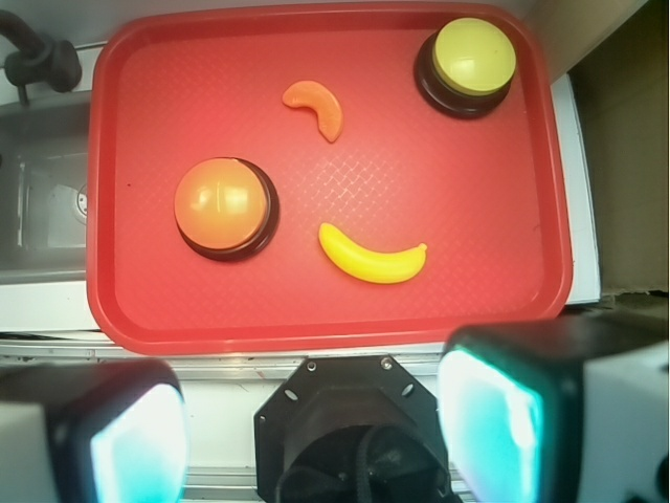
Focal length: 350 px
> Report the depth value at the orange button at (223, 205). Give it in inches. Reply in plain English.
The orange button at (223, 205) appears at a camera distance of 10.4 inches.
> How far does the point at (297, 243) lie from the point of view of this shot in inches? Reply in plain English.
The camera's distance to the point at (297, 243) comes out to 11.8 inches.
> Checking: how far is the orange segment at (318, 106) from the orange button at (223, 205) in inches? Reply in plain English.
The real-world distance between the orange segment at (318, 106) and the orange button at (223, 205) is approximately 4.9 inches.
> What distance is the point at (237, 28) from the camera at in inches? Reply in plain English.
Measured from the camera, the point at (237, 28) is 12.1 inches away.
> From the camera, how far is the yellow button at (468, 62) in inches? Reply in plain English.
The range from the camera to the yellow button at (468, 62) is 11.1 inches.
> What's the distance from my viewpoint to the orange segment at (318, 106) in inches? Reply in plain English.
Along the camera's viewing axis, the orange segment at (318, 106) is 11.9 inches out.
